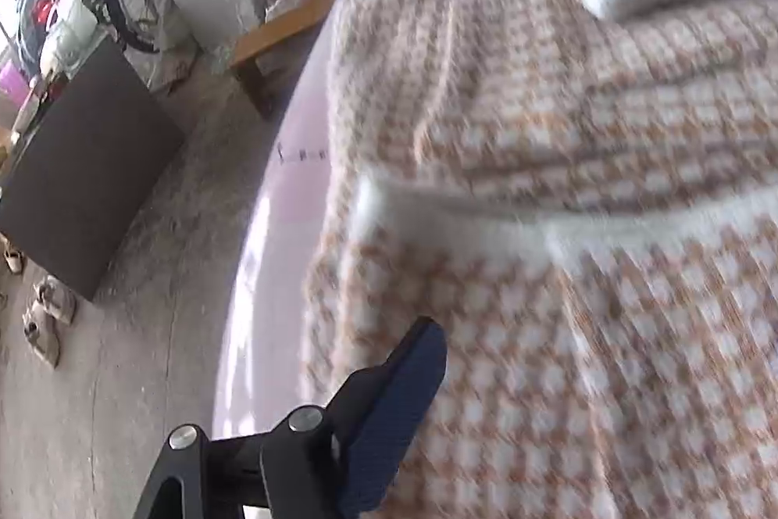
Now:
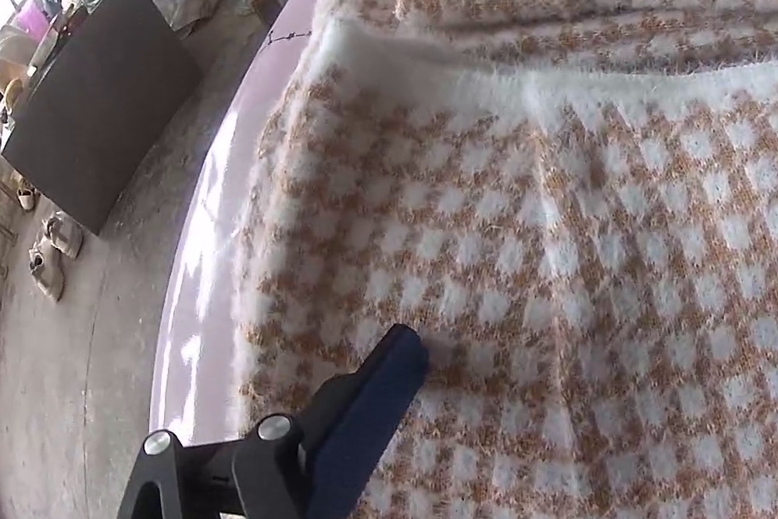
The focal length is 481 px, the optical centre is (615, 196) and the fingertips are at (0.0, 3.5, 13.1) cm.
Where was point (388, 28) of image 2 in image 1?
[409, 170]
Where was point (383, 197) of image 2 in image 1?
[437, 336]
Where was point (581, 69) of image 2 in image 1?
[591, 215]
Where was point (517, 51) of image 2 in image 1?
[532, 195]
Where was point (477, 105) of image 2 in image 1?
[507, 253]
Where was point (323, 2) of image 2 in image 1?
[338, 136]
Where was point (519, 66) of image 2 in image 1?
[539, 215]
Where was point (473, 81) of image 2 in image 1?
[502, 232]
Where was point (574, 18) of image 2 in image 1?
[578, 160]
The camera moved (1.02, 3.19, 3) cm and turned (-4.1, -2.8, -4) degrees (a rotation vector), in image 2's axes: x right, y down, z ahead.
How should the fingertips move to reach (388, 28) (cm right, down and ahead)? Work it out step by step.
Same point in image 1: (409, 170)
Lens distortion: too large to triangulate
Depth ≈ 15.9 cm
Right of the camera ≈ -8.5 cm
Down from the camera ≈ -6.3 cm
Offset = (right, down, depth) - fingertips = (-8.5, -6.3, 15.9) - (0.0, 3.5, 13.1) = (-8.5, -9.8, 2.8) cm
Is that point where the fingertips would close? no
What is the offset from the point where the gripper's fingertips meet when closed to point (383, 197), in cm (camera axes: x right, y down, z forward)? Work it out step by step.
Same point in image 1: (437, 336)
Lens distortion: too large to triangulate
Depth ≈ 12.6 cm
Right of the camera ≈ -6.6 cm
Down from the camera ≈ 0.0 cm
Offset = (right, down, depth) - fingertips = (-6.6, 0.0, 12.6) - (0.0, 3.5, 13.1) = (-6.6, -3.5, -0.5) cm
Is that point where the fingertips would close? no
